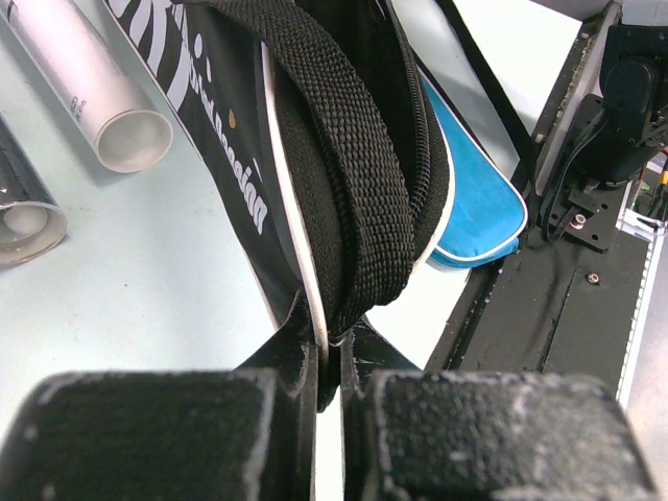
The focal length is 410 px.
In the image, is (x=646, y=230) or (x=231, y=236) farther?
(x=646, y=230)

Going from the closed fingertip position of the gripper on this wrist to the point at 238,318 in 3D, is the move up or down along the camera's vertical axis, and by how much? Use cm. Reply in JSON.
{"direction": "down", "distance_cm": 3.3}

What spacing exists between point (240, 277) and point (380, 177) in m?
0.251

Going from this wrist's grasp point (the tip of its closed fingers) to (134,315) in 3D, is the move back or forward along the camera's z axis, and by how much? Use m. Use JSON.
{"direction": "forward", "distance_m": 0.162}

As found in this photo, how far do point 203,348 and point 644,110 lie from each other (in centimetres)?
38.9

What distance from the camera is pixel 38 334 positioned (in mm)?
298

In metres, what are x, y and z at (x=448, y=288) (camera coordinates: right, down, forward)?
(0.095, 0.030, 0.351)

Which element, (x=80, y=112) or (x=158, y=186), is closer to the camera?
(x=80, y=112)

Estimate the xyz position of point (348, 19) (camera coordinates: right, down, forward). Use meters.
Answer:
(0.003, -0.076, 0.131)

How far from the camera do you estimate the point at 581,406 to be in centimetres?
3.3

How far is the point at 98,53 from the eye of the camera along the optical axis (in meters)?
0.347

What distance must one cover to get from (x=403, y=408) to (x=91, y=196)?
393 mm

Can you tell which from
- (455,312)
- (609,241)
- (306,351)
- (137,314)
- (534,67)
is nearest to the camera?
(306,351)

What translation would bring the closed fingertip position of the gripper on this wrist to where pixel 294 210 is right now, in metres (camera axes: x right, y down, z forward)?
(-0.009, -0.028, -0.049)

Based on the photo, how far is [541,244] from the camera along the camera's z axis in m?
0.370

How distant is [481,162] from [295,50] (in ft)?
1.049

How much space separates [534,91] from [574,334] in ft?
0.952

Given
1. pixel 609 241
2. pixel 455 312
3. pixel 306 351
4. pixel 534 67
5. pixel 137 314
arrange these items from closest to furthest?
1. pixel 306 351
2. pixel 137 314
3. pixel 455 312
4. pixel 609 241
5. pixel 534 67

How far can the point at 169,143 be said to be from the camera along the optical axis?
1.224ft

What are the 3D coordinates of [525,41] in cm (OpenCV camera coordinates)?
(23.6, -26.7, 50.7)

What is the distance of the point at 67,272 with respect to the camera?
12.65 inches

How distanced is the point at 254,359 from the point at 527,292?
31.7 centimetres

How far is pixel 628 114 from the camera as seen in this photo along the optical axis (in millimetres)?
329

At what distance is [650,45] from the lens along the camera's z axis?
300mm

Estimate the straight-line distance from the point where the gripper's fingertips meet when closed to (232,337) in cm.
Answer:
18.6

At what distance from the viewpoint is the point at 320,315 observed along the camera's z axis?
10.0 centimetres

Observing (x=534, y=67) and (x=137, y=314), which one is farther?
(x=534, y=67)
